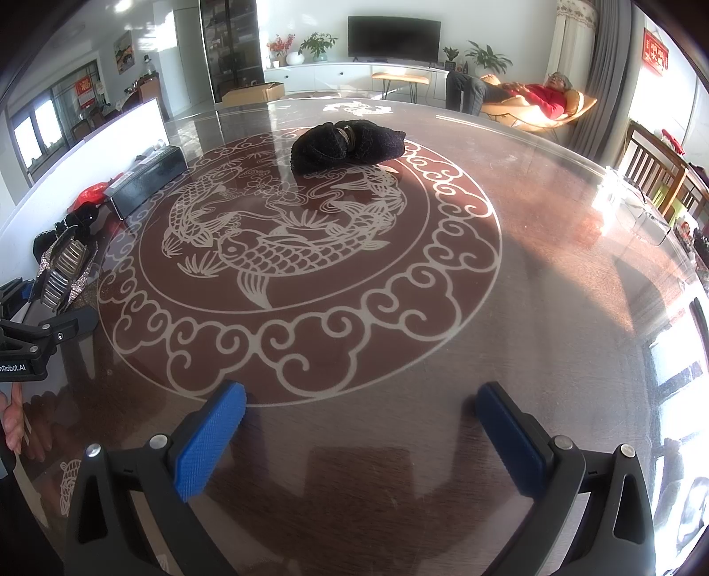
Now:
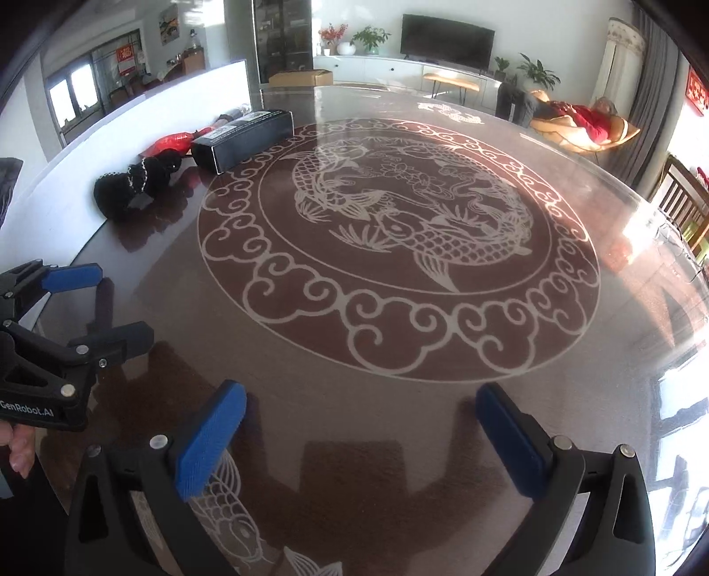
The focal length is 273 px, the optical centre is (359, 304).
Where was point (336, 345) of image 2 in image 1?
[158, 371]
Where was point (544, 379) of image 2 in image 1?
[366, 404]
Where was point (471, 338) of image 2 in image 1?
[271, 358]
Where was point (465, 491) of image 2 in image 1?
[255, 518]
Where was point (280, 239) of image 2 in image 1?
[143, 278]
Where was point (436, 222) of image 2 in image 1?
[274, 234]
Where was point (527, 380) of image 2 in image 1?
[339, 405]
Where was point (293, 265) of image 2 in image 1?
[146, 301]
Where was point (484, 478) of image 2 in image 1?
[275, 510]
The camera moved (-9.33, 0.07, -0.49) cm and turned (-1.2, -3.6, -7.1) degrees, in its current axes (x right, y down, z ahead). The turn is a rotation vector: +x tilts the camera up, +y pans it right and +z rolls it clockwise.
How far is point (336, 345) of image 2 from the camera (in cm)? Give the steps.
In image 1: (158, 371)
Lens distortion: too large to triangulate
Depth by eye ≈ 12.8 cm
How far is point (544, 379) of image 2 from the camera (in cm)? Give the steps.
In image 1: (366, 404)
Lens distortion: too large to triangulate
Depth by eye ≈ 11.7 cm
